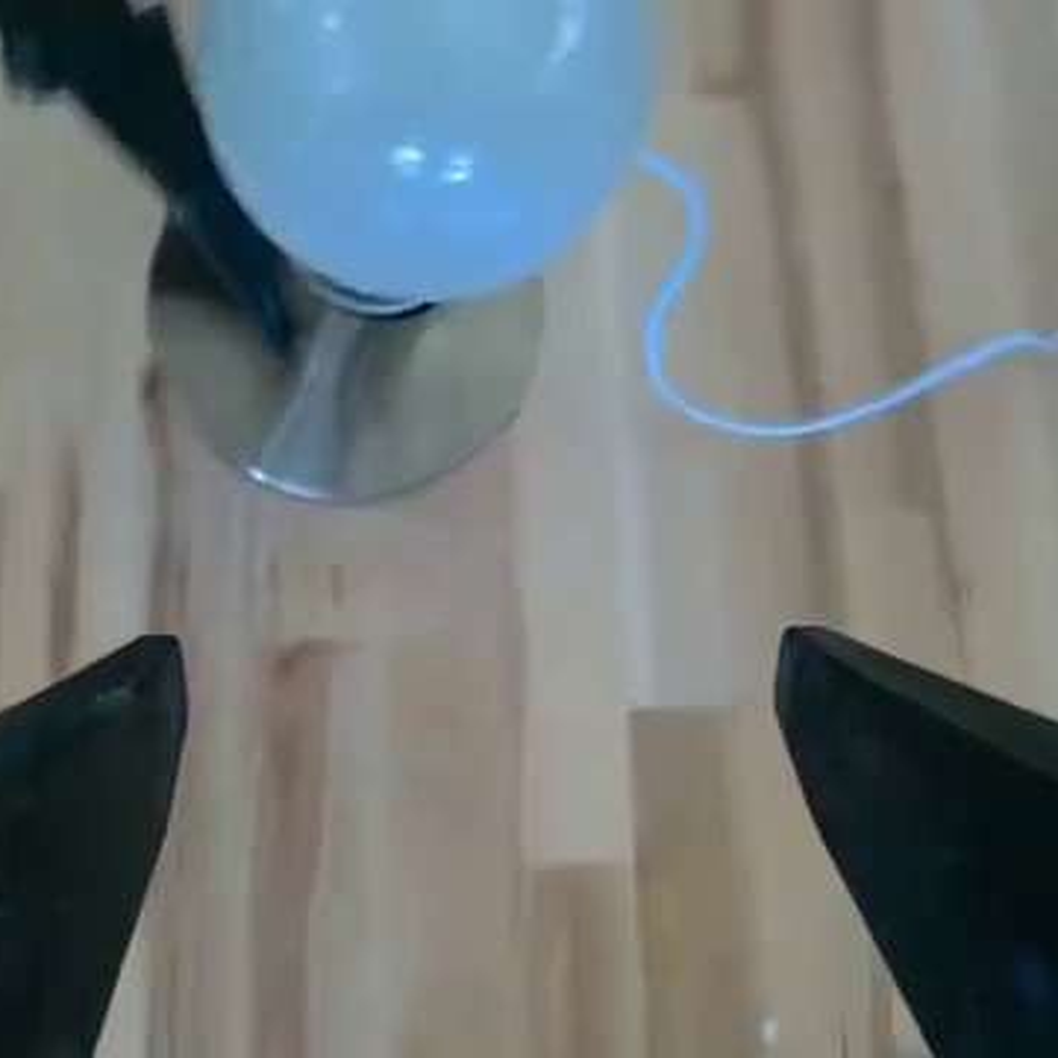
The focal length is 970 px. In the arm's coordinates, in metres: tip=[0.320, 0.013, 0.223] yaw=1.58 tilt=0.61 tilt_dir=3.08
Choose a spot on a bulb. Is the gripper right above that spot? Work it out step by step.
Bulb: at (424, 121)
Spot straight below the gripper: (393, 750)
Offset right in the picture ≈ -0.009 m, after correcting for the viewing angle (in raw pixels, the point is right of the landing spot)
Offset up in the picture ≈ 0.063 m
Picture right, in the arm's axes = (cos(yaw), sin(yaw)) = (cos(1.58), sin(1.58)) = (-0.009, 1.000)
Picture up, in the arm's axes = (-sin(yaw), cos(yaw)) = (-1.000, -0.009)
Move = offset right × picture right + offset up × picture up = -0.009 × (-0.009, 1.000) + 0.063 × (-1.000, -0.009) = (-0.063, -0.010) m
New position = tip + move = (0.320, 0.013) + (-0.063, -0.010) = (0.257, 0.003) m
Length of the move = √((-0.063)² + (-0.010)²) = 0.064 m
Lined up (within 0.02 m)? 0.064 ≥ 0.02, so no
